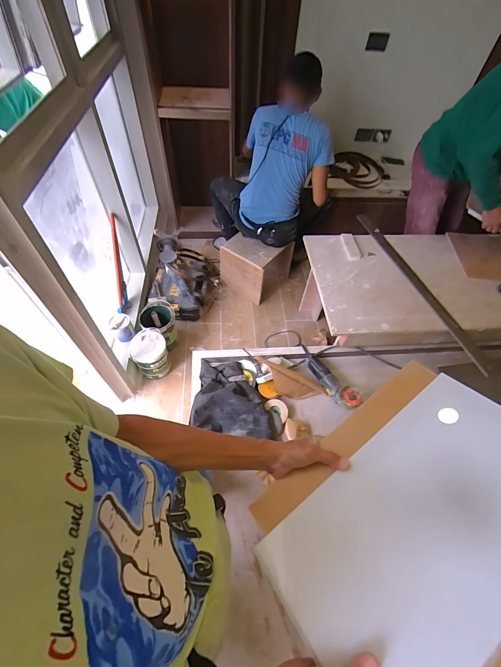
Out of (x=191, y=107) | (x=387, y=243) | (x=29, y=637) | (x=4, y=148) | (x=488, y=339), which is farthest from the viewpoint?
(x=191, y=107)

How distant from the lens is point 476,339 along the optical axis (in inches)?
52.30

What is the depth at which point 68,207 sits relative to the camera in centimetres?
113.4

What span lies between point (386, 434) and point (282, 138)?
1.58 metres

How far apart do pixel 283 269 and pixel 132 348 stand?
1.14 metres

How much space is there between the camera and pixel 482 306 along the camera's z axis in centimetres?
130.1

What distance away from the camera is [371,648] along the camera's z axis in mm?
327

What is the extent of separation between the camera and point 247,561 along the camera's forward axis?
2.858 ft

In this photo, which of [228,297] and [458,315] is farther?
[228,297]

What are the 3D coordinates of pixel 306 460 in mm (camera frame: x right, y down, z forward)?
(91, 207, 473)

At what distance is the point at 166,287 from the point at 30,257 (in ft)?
3.41

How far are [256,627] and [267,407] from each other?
0.61 metres

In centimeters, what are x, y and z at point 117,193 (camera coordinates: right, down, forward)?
(-64.2, -67.5, 140.3)

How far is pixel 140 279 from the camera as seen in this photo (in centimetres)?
184.8

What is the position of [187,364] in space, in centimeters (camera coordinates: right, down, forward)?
(-35.3, 17.3, 164.5)

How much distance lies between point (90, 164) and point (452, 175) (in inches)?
68.34

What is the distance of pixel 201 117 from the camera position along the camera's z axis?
1866mm

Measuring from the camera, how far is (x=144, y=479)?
0.30 m

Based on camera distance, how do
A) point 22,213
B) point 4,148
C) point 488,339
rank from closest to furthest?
point 22,213
point 4,148
point 488,339

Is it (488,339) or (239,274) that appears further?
(239,274)

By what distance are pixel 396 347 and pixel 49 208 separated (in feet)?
4.89

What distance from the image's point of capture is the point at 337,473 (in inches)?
18.72

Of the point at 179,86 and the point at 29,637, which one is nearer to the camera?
the point at 29,637
